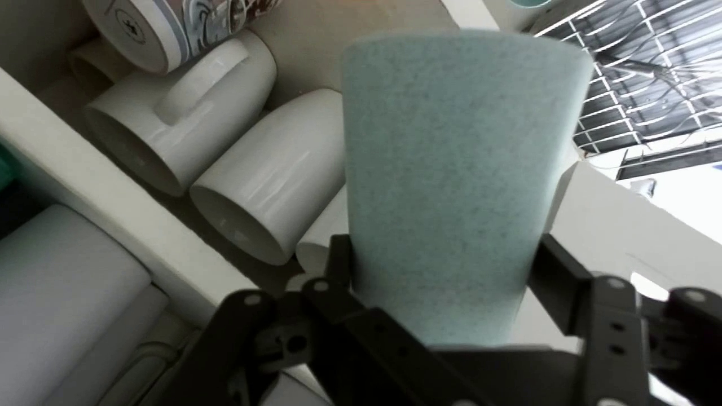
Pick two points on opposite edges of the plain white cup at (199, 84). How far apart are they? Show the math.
True size ≈ 15.8 cm
Edge pixels: (122, 162), (252, 33)
Apparent size = √((252 - 122)² + (162 - 33)²) = 183 px
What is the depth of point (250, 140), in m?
0.33
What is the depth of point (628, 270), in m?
0.26
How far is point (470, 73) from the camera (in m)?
0.11
